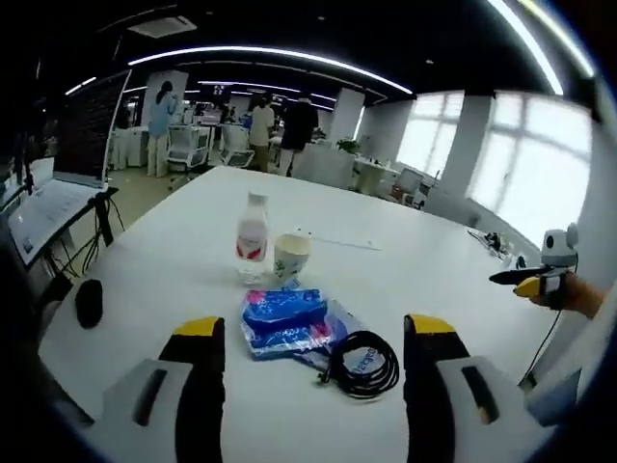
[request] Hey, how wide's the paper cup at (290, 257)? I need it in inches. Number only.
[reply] 2.4
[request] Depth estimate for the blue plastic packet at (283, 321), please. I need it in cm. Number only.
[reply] 27.1
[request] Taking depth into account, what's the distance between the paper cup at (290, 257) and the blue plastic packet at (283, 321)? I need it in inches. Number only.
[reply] 4.7
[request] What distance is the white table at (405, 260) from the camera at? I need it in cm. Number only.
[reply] 59.4
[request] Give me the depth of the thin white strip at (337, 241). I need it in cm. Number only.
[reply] 59.8
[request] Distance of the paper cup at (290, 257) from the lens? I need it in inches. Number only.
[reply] 14.0
